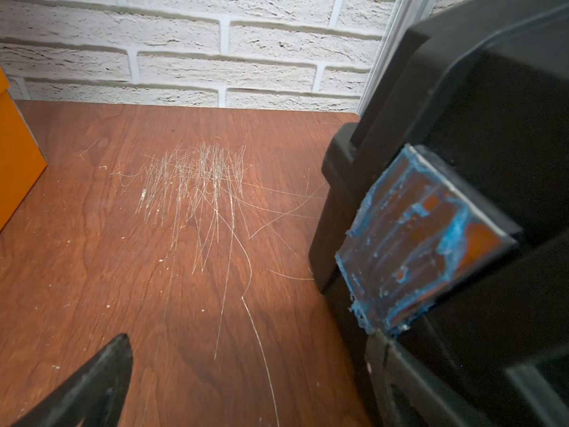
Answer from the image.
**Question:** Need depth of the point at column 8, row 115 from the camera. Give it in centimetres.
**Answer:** 17.3 centimetres.

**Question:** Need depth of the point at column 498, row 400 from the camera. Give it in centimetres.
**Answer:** 7.8 centimetres.

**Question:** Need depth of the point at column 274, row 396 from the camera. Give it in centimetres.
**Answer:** 14.2 centimetres.

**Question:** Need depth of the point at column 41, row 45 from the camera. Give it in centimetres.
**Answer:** 29.5 centimetres.

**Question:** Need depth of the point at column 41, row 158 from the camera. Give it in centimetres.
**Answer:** 21.4 centimetres.

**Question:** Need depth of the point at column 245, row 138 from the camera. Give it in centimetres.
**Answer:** 32.5 centimetres.

